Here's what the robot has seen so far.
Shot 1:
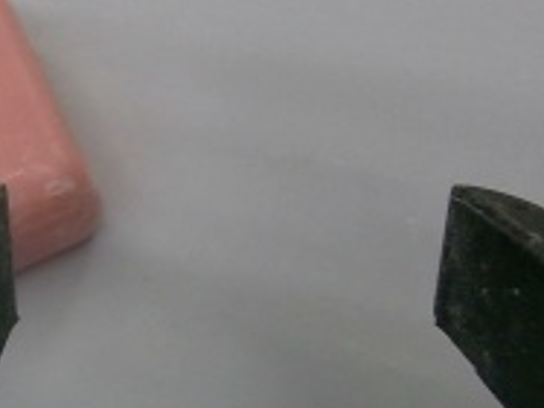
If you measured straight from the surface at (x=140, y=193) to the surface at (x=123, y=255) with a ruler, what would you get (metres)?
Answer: 0.017 m
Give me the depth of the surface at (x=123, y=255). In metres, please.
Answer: 0.147 m
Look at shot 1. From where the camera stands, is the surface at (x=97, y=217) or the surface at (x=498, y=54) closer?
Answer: The surface at (x=97, y=217)
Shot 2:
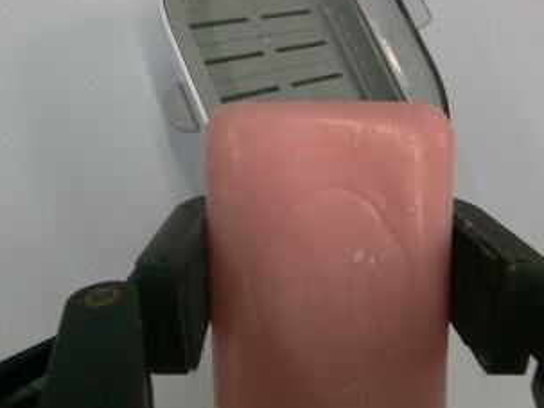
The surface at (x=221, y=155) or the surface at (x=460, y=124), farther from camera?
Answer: The surface at (x=460, y=124)
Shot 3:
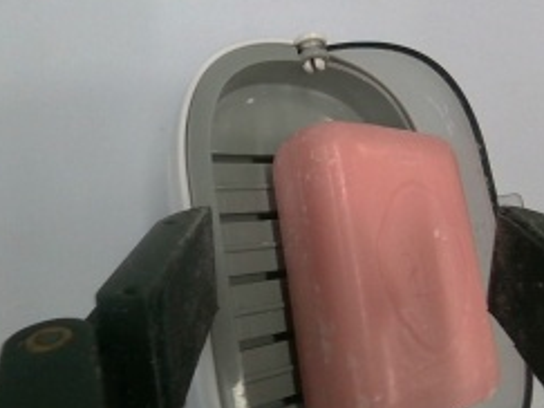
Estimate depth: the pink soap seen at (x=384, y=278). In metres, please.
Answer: 0.118 m
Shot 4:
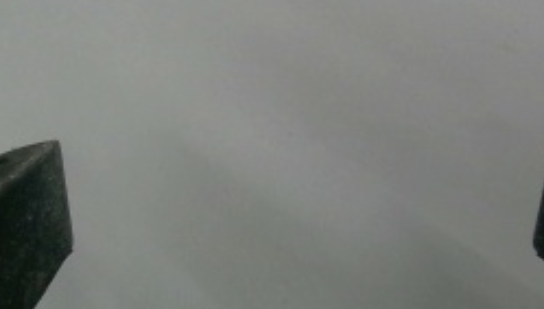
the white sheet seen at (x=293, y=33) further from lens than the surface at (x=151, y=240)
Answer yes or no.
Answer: Yes
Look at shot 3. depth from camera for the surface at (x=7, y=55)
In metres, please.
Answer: 0.184 m
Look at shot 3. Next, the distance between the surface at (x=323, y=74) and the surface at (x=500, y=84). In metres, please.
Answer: 0.096 m
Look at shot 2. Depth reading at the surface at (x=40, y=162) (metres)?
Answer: 0.181 m
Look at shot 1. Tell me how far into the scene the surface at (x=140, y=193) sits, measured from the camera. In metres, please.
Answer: 0.155 m
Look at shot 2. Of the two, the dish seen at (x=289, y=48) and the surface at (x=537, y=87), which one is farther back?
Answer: The surface at (x=537, y=87)
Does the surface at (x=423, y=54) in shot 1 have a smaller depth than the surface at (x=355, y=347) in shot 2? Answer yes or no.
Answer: No
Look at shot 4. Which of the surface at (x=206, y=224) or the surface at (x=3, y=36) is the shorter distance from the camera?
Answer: The surface at (x=206, y=224)
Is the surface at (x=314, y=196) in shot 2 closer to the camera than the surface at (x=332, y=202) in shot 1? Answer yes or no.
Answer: Yes
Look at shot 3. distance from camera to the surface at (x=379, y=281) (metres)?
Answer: 0.118 m
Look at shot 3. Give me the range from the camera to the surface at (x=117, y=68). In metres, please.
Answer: 0.186 m
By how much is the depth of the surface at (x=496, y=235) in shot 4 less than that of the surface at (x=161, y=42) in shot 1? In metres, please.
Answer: 0.056 m
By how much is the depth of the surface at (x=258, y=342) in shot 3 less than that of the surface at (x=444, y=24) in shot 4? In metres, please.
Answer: 0.023 m
